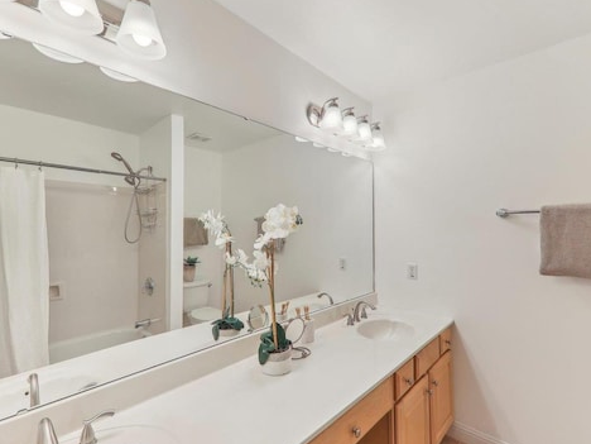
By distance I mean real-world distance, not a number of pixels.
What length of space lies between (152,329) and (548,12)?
2285 millimetres

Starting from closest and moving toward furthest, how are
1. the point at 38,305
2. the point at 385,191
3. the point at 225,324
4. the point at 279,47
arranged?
the point at 38,305 < the point at 225,324 < the point at 279,47 < the point at 385,191

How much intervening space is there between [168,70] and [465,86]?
1.87m

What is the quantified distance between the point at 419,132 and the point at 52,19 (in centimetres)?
214

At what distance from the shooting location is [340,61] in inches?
75.7

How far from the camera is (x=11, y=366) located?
2.62 feet

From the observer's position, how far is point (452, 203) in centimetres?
212

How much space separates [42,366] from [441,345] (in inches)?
78.1

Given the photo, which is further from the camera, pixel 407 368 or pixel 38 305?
pixel 407 368

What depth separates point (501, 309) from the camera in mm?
1929

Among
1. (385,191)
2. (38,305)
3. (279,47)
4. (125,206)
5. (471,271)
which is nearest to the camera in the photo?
(38,305)

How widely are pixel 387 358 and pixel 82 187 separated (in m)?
1.43

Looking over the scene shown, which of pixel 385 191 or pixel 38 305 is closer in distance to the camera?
pixel 38 305

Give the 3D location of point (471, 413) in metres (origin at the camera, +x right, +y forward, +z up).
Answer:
(1.12, 1.99, -1.24)

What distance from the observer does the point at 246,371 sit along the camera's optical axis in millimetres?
1244

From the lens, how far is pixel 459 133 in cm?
212

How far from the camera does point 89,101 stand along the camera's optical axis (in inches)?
38.8

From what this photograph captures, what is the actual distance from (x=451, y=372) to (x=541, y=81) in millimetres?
1830

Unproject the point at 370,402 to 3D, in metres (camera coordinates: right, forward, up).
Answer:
(0.29, 1.19, -0.71)

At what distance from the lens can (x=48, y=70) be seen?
2.95ft

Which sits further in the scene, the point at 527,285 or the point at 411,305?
the point at 411,305

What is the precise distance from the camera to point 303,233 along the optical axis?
190cm

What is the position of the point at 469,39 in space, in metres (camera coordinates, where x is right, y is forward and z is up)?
(0.93, 1.77, 0.98)
